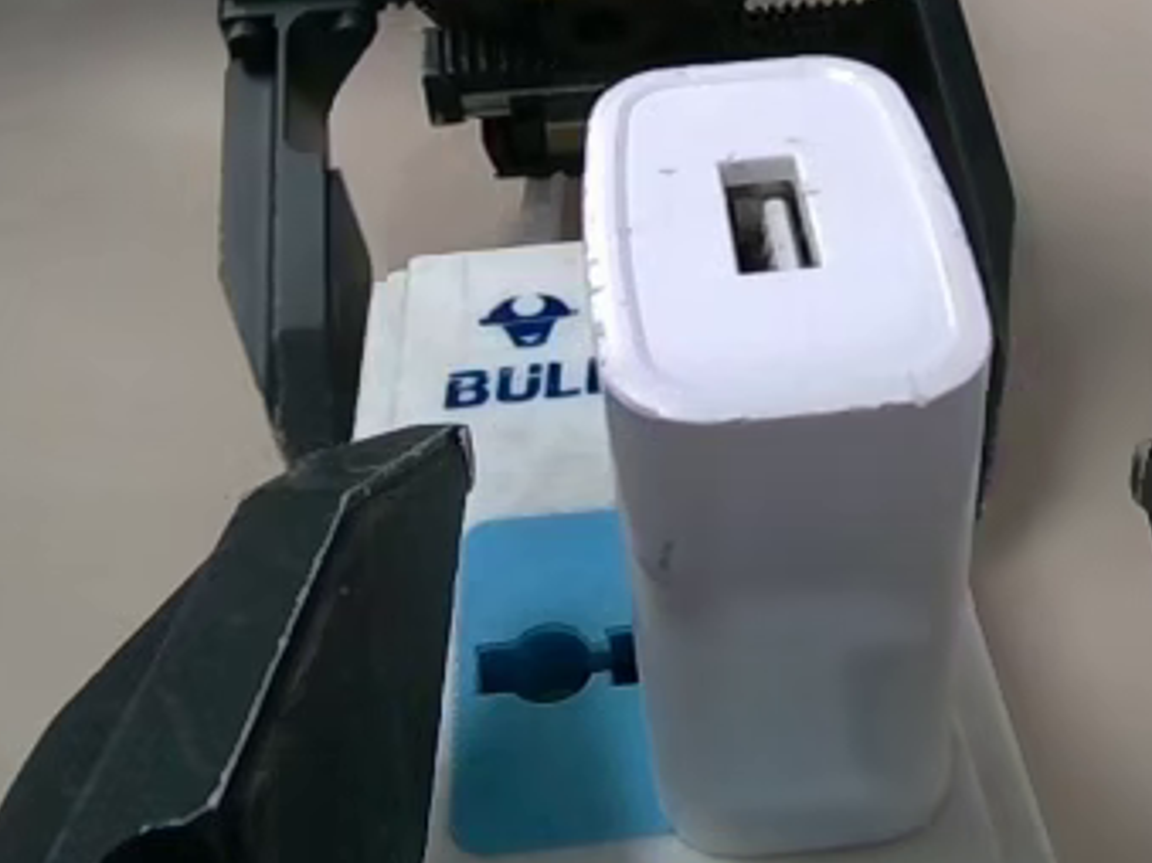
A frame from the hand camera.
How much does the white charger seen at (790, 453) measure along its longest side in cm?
Roughly 6.3 cm at its longest.

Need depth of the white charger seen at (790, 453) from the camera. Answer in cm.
That's 8.3 cm.

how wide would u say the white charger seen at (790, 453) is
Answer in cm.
I'd say 2.3 cm.

